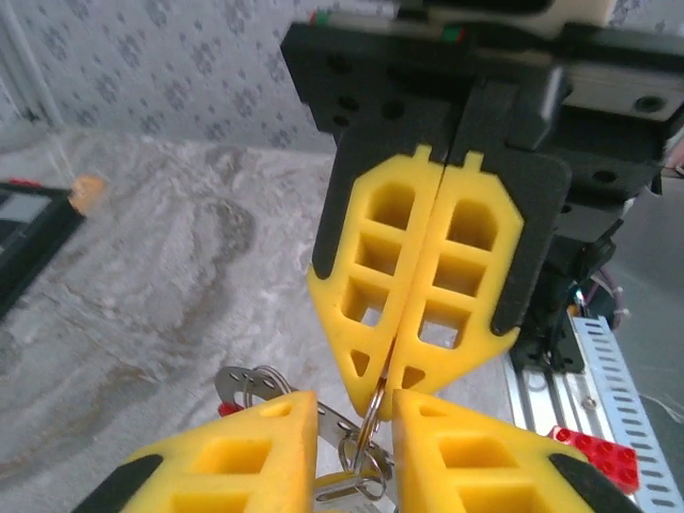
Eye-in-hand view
When packing items in order from the camera's right side to its left side, would the gripper be packed before the perforated metal strip? no
To slide the perforated metal strip to the nearest side edge of the photo, which way should it move, right or left? right
Want the small red block at (613, 459) farther from the image centre? Push it from which side, right or left? left
Nudging the small red block at (613, 459) sideways with fingers on its right side in the camera's view: away from the gripper or toward the gripper? toward the gripper
